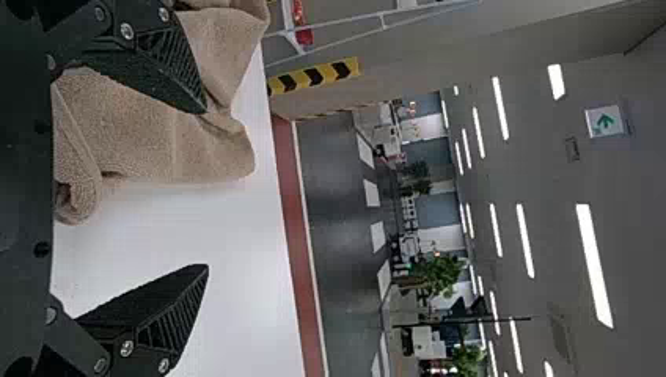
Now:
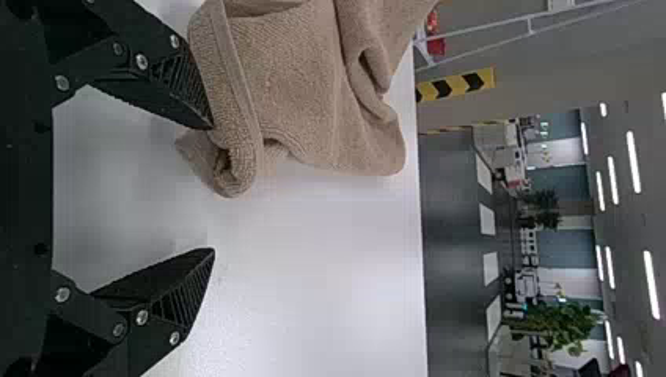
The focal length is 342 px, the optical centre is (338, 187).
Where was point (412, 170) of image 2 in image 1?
[269, 171]
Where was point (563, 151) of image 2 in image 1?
[429, 126]
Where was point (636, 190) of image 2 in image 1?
[482, 156]
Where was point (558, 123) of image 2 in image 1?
[423, 102]
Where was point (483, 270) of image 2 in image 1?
[371, 240]
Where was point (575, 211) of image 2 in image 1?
[442, 177]
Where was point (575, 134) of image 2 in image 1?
[437, 110]
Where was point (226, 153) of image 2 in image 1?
[67, 188]
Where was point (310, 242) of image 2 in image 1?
[166, 248]
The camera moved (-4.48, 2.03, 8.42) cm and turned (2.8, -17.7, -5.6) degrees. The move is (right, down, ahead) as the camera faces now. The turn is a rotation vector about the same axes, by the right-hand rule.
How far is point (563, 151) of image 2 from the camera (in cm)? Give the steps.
Same point in image 1: (429, 126)
Lens distortion: small
Corrected for the turn = (429, 126) rotated by (-2.8, 17.7, 5.6) degrees = (561, 152)
Shift in x = 561 − 563 = -2 px, too small to triangulate
Depth ≈ 1105.8 cm
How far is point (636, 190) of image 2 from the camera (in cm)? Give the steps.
Same point in image 1: (482, 156)
Lens distortion: small
Corrected for the turn = (482, 156) rotated by (-2.8, 17.7, 5.6) degrees = (632, 191)
Shift in x = 632 − 636 = -4 px, too small to triangulate
Depth ≈ 671.5 cm
